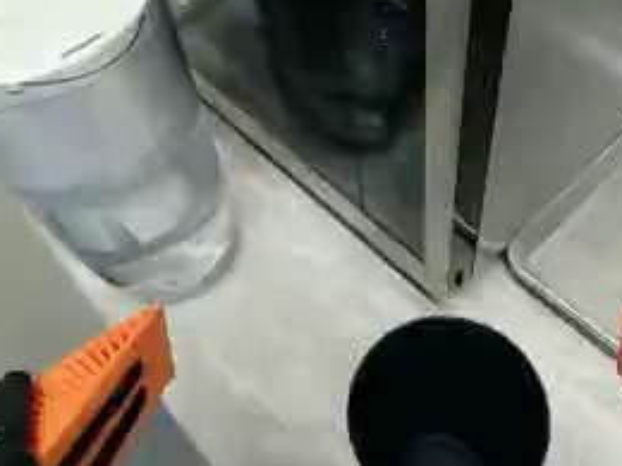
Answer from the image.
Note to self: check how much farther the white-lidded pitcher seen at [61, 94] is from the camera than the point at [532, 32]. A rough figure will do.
around 5 cm
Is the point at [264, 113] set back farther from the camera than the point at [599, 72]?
yes
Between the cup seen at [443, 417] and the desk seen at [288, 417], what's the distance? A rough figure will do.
around 12 cm
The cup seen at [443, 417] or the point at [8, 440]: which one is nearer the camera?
the point at [8, 440]
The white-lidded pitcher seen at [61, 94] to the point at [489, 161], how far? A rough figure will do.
around 23 cm
